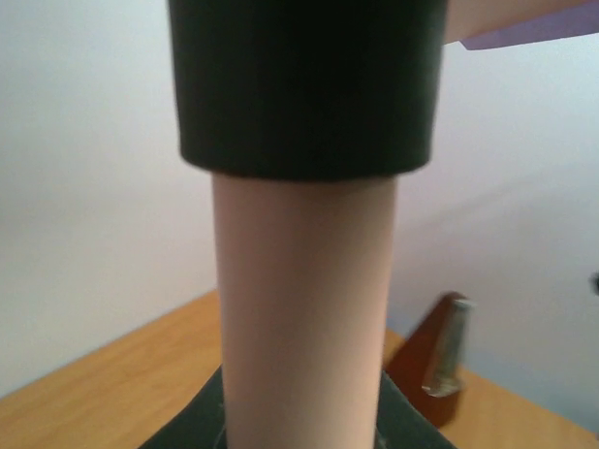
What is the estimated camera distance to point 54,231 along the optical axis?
452 mm

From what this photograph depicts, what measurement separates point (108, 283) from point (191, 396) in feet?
0.662

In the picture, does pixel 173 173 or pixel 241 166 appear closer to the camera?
pixel 241 166

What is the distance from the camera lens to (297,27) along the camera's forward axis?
35 mm

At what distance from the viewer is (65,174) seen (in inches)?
17.21

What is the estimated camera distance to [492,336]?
722 mm

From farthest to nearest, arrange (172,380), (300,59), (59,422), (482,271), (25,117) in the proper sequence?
(482,271) → (172,380) → (59,422) → (25,117) → (300,59)

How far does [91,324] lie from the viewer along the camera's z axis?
55.1 centimetres

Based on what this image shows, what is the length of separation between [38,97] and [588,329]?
86.1 centimetres

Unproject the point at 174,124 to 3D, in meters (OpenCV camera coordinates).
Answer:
(-0.181, -0.145, 0.547)

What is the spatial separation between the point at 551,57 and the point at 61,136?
0.703m

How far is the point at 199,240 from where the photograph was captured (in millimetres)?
690

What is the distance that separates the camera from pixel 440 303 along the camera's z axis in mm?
546

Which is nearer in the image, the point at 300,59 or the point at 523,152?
the point at 300,59

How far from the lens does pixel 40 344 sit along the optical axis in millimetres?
491

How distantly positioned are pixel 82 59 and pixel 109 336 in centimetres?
40.4

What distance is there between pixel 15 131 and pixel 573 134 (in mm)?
758

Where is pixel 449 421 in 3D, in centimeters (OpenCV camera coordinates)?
(23.0, 30.2, 58.2)

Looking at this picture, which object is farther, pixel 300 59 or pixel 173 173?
pixel 173 173

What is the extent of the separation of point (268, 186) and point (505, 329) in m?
0.798

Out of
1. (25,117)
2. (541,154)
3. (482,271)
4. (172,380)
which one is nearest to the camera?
(25,117)

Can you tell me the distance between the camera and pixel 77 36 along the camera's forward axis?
393mm

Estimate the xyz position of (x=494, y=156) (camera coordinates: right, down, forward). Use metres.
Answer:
(0.343, -0.119, 0.662)
